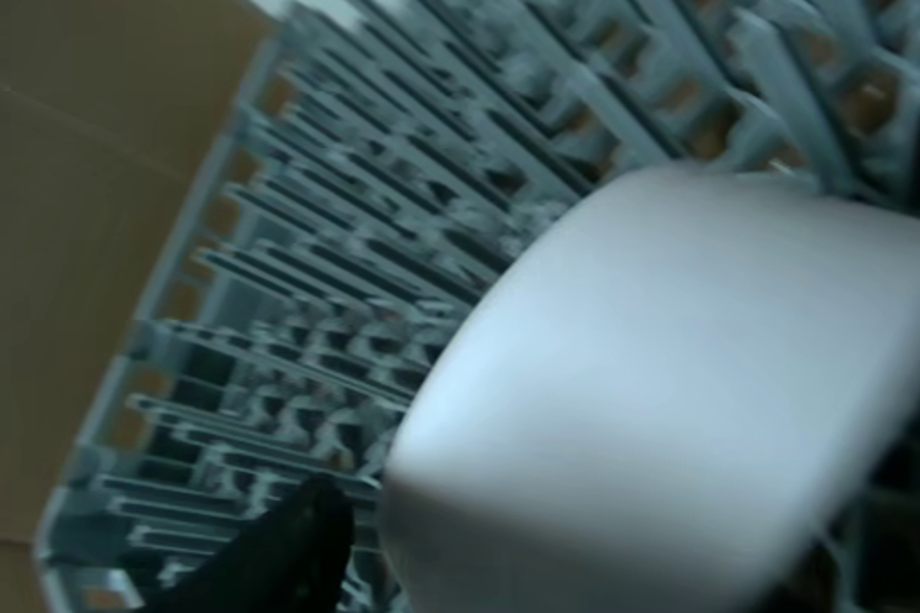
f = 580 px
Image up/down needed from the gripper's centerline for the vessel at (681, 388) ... up
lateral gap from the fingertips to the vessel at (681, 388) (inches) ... 1 to the right
